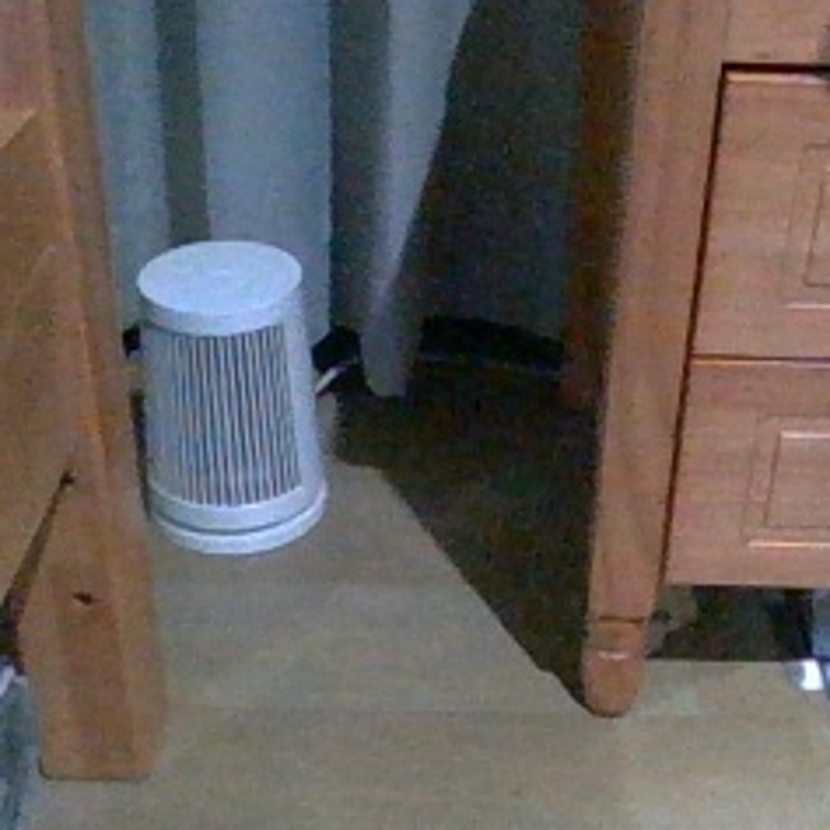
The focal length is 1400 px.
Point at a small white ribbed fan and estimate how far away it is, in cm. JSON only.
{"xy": [232, 460], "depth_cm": 94.2}
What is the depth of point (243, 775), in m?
0.811
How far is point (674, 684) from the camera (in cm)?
87.5
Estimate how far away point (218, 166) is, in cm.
99.4
